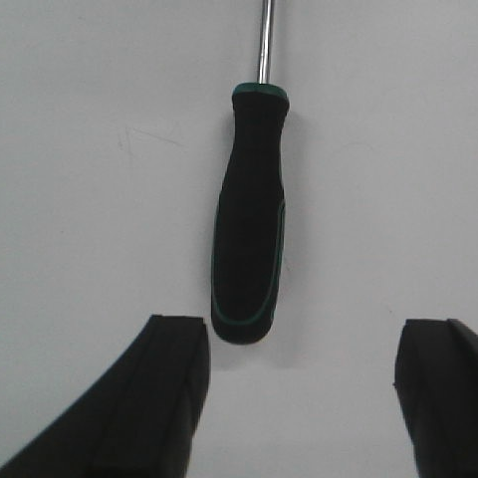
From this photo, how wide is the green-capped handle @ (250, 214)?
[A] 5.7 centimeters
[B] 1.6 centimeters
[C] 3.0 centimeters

[C]

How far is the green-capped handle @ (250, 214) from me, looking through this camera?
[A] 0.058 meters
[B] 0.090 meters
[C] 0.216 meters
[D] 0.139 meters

[C]

